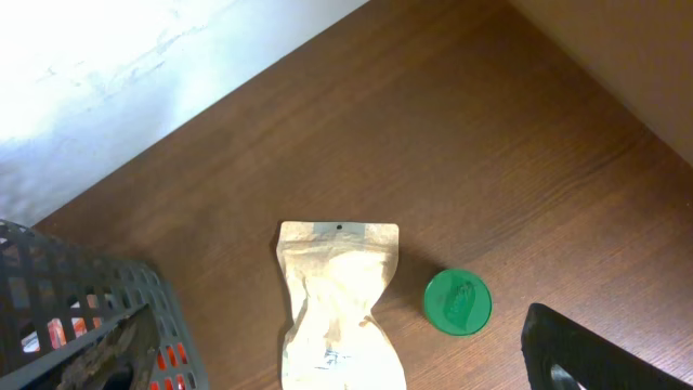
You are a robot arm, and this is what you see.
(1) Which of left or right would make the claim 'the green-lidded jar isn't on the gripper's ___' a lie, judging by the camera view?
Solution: right
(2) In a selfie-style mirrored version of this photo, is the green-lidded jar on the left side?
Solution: yes
